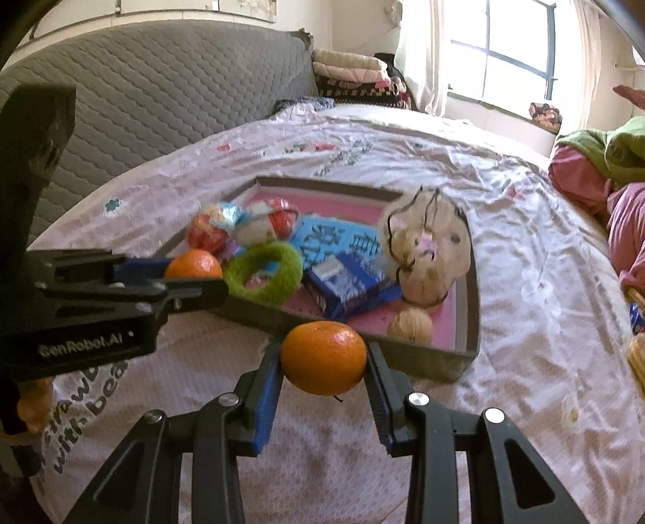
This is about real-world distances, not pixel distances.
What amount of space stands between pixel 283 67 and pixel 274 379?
1586mm

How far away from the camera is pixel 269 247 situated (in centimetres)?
24.1

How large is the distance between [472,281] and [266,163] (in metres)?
0.433

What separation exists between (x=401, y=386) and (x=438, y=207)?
0.563 ft

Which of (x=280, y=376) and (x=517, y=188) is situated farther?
(x=517, y=188)

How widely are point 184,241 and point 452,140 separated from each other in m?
0.765

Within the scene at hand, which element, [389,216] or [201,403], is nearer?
[201,403]

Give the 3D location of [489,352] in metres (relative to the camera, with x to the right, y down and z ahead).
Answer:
(0.136, 0.071, 0.171)

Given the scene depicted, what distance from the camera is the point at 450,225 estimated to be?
195 millimetres

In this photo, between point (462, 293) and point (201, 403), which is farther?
point (462, 293)

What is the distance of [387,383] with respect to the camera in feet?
0.267

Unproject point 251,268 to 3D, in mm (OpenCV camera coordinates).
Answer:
(-68, 6, 242)

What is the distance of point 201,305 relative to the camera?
128mm

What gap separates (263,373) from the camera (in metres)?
0.089

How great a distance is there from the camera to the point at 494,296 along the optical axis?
0.720 feet

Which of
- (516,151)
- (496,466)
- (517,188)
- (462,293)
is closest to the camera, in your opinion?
(496,466)

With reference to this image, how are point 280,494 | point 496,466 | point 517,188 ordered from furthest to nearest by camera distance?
1. point 517,188
2. point 280,494
3. point 496,466

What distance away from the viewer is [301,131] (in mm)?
694

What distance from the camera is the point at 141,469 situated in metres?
0.037

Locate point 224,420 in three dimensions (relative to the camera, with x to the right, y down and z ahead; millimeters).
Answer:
(-29, 46, 62)

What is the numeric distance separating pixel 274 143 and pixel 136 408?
0.608 m

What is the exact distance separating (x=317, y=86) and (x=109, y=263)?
76.01 inches

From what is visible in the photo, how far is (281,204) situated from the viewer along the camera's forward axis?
0.254 m
